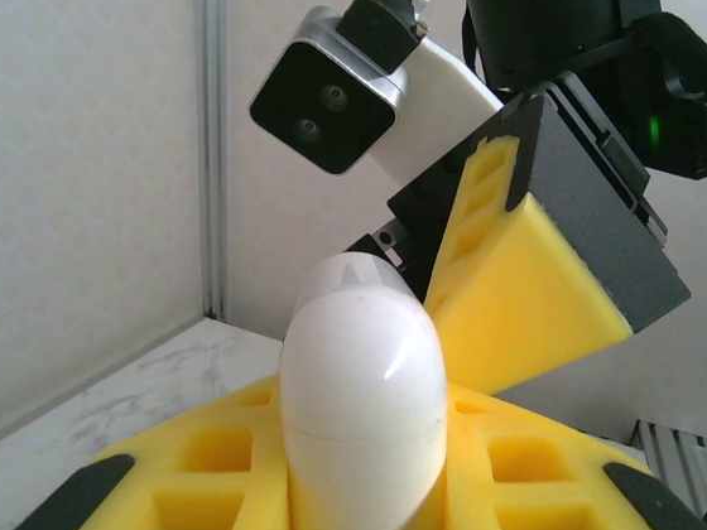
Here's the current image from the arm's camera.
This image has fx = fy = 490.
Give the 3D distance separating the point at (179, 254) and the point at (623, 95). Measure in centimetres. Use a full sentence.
The point at (623, 95) lies at a distance from the point at (179, 254) of about 75.1 centimeters.

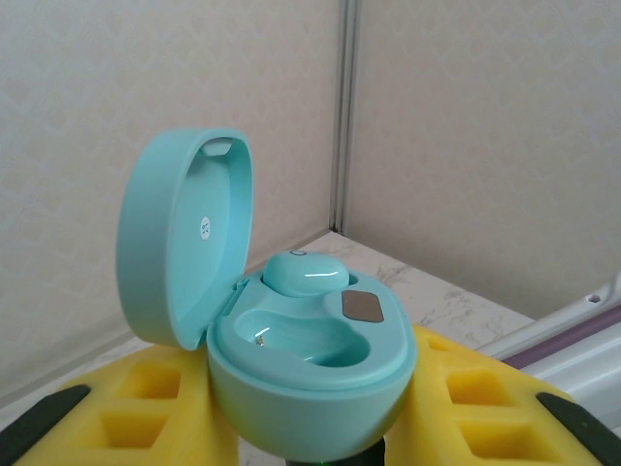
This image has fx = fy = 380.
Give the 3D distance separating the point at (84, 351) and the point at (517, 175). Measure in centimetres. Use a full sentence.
The point at (517, 175) lies at a distance from the point at (84, 351) of about 82.8 centimeters.

